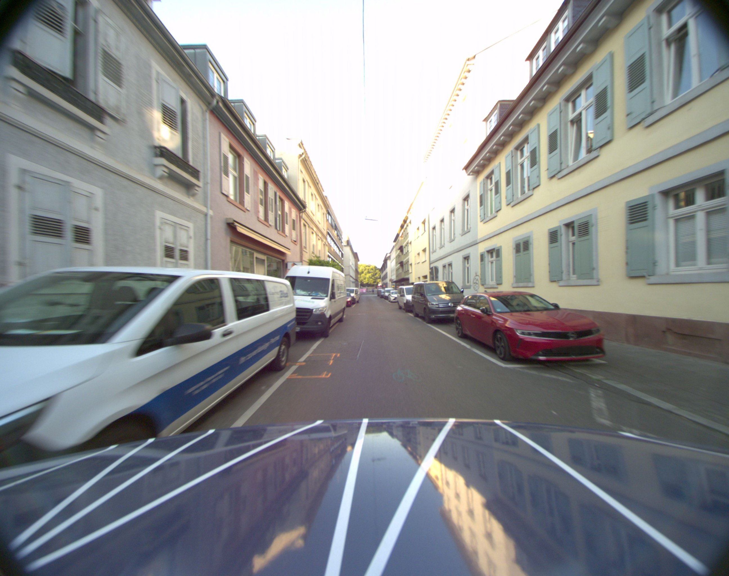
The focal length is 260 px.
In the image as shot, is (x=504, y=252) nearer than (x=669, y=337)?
No

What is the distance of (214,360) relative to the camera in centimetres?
282

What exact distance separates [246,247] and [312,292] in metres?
3.89

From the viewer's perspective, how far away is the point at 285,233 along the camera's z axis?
1635cm

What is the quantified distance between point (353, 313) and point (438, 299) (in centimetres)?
848

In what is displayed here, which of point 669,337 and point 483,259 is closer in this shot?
point 669,337

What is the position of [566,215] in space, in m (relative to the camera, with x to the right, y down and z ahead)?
(6.21, -2.32, 7.92)

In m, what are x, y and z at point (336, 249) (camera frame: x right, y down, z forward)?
(-4.88, -6.79, 42.22)

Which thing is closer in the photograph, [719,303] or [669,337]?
[719,303]

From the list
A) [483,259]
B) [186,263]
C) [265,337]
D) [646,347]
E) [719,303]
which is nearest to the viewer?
[265,337]

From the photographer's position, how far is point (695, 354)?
15.8 feet

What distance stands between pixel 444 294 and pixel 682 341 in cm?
843

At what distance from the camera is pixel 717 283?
451 centimetres

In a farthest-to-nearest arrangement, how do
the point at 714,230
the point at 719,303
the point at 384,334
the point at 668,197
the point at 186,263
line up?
the point at 384,334
the point at 186,263
the point at 668,197
the point at 714,230
the point at 719,303

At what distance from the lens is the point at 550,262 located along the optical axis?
859 centimetres

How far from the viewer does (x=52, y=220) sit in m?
4.26

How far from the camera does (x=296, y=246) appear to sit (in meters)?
19.0

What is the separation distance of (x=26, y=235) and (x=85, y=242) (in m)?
0.85

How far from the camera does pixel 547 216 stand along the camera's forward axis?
877cm

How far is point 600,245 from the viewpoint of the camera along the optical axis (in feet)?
22.3

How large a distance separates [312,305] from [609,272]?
8.20 metres

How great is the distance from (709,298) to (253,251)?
13.8 metres

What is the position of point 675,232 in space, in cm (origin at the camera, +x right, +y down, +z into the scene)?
(644, -122, 533)
